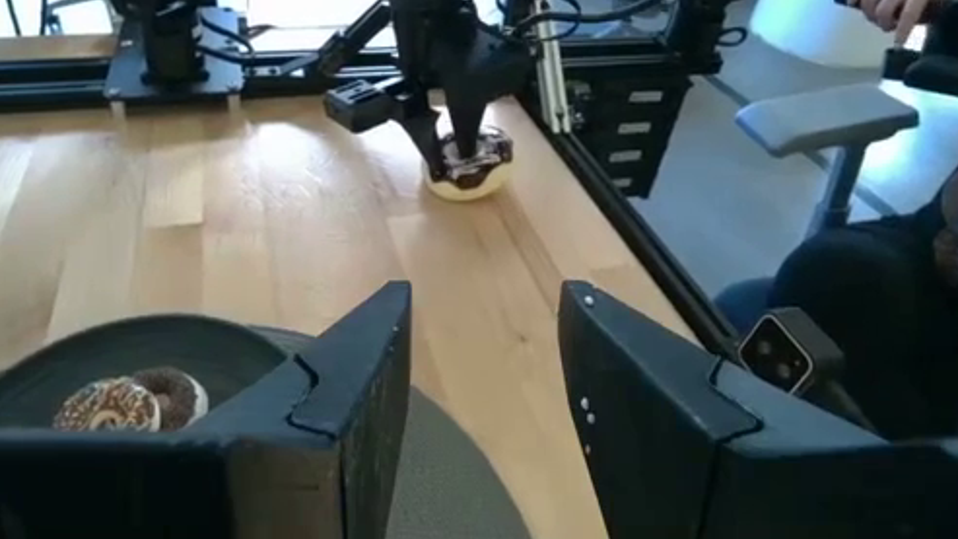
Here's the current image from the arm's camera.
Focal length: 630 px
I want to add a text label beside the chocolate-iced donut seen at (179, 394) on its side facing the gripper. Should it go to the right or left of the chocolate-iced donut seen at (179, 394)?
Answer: Right
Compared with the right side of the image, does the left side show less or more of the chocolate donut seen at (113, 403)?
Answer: More
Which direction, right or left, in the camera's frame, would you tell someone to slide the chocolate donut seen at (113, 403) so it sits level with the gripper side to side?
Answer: Right
